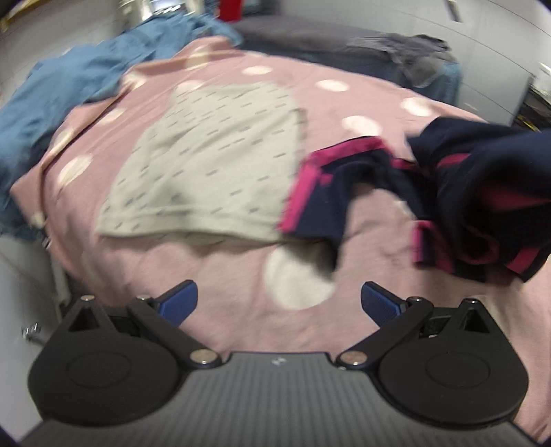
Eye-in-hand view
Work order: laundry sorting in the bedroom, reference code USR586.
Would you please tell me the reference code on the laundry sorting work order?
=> USR586
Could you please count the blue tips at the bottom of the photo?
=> Two
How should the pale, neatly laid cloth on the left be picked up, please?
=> Gently, keeping its folds together
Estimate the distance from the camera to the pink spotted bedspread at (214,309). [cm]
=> 19.8
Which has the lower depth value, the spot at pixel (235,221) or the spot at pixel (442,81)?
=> spot at pixel (235,221)
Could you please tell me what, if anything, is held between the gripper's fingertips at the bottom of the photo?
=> Nothing
